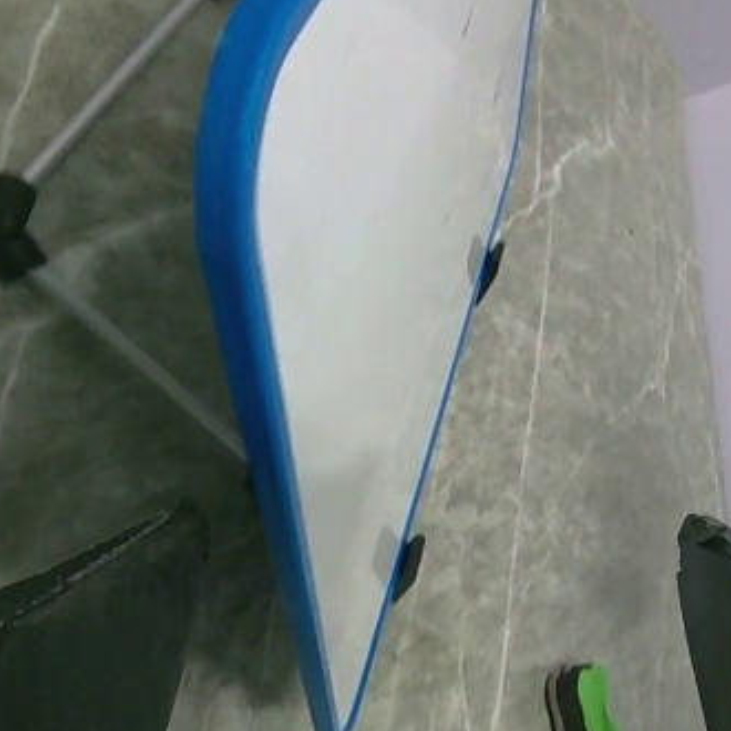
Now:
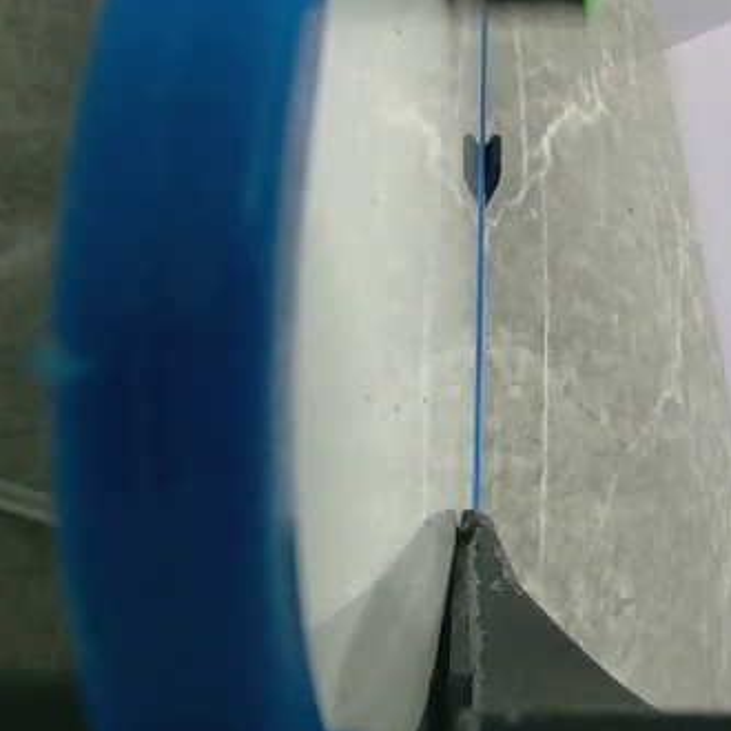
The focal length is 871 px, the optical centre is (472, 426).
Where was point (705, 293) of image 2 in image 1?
[700, 312]
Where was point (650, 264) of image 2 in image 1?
[645, 278]
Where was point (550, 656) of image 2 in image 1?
on the gripper
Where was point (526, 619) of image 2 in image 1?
on the gripper
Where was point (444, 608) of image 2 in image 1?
on the gripper
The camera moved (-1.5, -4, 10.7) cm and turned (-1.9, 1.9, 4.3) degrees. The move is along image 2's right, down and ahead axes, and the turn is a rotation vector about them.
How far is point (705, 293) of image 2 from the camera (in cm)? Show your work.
In image 1: (700, 312)
Lens distortion: small
Corrected for the turn = (700, 312) rotated by (1.9, -1.9, -4.3) degrees = (660, 268)
Parallax in x = 660 - 705 = -45 px
Pixels from centre = 660 - 472 = 188 px
Depth = (focal length * move right - pixels from centre * move ahead) / parallax = (871 * (-1.5) - 188 * 10.7) / (-45) = (-1306.5 - 2011.6) / (-45) = -3318.1 / (-45) = 73.7 cm
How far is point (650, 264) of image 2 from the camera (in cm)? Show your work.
In image 1: (645, 278)
Lens distortion: small
Corrected for the turn = (645, 278) rotated by (1.9, -1.9, -4.3) degrees = (604, 238)
Parallax in x = 604 - 650 = -46 px
Pixels from centre = 604 - 472 = 132 px
Depth = (focal length * move right - pixels from centre * move ahead) / parallax = (871 * (-1.5) - 132 * 10.7) / (-46) = (-1306.5 - 1412.4) / (-46) = -2718.9 / (-46) = 59.1 cm
